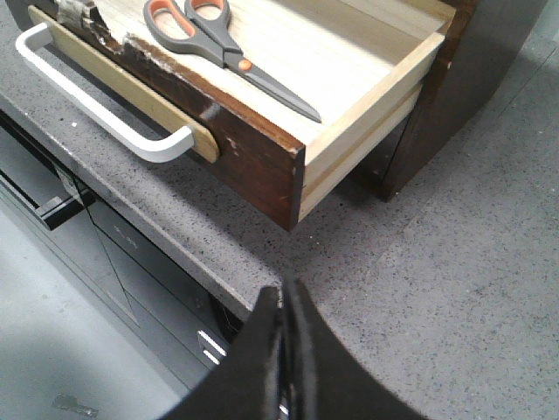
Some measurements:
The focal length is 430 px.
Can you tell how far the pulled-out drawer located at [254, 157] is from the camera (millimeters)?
240 mm.
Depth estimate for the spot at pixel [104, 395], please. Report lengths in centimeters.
Somewhere near 109.6 cm.
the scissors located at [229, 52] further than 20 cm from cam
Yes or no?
yes
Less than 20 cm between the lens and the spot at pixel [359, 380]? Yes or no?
yes
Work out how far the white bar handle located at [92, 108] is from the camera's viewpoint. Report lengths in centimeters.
Maybe 27.8 cm.
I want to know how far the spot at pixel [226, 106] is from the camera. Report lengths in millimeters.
Estimated at 230 mm.
